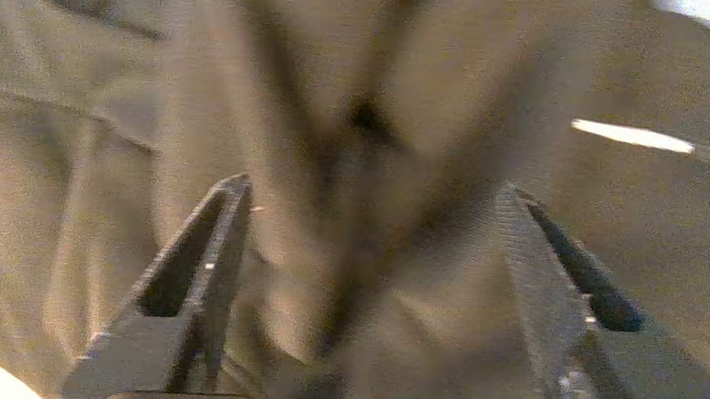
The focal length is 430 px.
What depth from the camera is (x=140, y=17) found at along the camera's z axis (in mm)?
202

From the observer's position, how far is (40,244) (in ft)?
0.806

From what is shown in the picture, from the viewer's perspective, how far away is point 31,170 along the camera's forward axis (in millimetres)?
234

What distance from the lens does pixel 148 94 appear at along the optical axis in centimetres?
20.3

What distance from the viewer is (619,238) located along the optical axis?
0.159m

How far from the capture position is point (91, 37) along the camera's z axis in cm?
20.8

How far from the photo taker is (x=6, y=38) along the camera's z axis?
22.6 cm

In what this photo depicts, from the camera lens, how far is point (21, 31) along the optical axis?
220 mm
